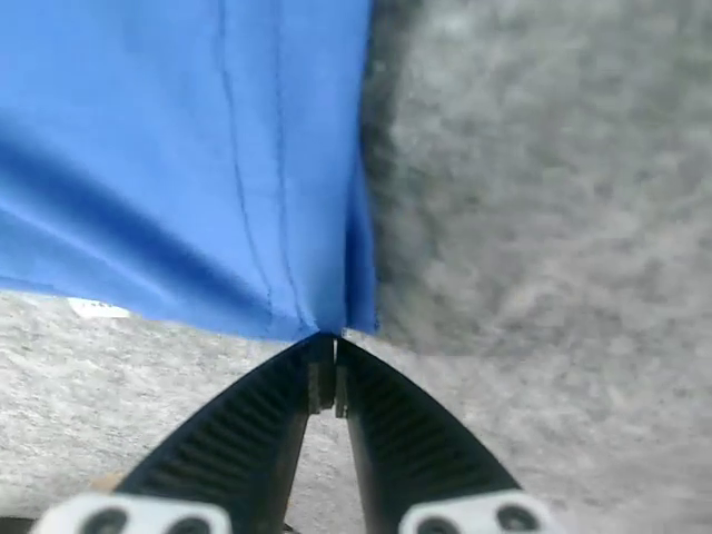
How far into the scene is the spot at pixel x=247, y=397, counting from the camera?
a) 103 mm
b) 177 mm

a)

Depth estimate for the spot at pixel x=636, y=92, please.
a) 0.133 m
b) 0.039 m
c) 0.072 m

c)

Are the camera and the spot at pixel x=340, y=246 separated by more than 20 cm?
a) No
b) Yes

a)

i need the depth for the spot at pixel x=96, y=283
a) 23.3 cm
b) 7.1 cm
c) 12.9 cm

c)

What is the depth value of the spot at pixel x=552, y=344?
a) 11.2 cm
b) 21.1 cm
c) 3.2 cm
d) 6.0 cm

a)

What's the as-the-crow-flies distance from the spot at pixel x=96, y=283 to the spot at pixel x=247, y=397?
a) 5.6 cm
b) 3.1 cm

a)

